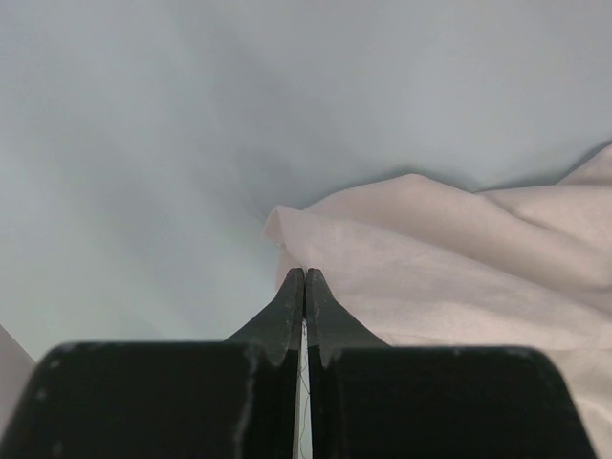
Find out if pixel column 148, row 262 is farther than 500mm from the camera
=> no
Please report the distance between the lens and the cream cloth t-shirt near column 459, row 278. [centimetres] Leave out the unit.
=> 22.9
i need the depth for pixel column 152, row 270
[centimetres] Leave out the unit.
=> 30.3
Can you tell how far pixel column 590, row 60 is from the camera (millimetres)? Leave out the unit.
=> 185
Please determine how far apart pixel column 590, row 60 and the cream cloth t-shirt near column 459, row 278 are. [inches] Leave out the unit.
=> 5.2
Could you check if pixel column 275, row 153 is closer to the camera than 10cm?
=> no
